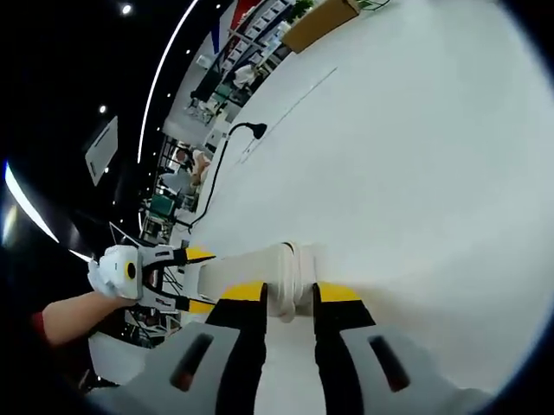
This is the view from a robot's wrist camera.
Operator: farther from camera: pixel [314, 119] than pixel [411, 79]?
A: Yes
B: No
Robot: A
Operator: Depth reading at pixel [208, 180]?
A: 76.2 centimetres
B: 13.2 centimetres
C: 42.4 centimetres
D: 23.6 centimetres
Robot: A
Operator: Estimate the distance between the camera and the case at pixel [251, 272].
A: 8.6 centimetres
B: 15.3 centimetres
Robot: B
